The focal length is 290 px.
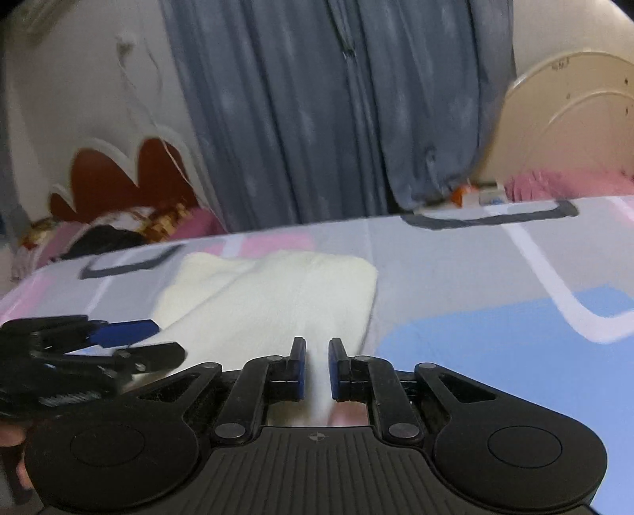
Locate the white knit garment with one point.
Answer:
(277, 293)

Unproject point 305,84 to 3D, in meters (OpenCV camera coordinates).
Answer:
(-0.048, -0.724, 0.944)

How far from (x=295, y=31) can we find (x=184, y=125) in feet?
2.125

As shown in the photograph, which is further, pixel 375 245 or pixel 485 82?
pixel 485 82

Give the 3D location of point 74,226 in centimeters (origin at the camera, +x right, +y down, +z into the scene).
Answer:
(-135.6, -28.1, 120.6)

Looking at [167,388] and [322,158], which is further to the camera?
[322,158]

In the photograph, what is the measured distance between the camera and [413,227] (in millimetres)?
315

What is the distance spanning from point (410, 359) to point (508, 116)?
119.4 cm

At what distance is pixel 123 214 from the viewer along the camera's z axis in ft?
3.666

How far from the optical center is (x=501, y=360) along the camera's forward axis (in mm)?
173

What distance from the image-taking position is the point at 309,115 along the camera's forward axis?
3.344 feet

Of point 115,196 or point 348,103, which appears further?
point 115,196

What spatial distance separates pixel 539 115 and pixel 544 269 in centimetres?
114.7

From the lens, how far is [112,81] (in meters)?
0.968

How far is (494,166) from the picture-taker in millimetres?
1015

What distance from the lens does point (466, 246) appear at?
0.272 metres

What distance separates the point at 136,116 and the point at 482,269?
5.112ft

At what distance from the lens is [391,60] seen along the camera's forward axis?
2.675 feet
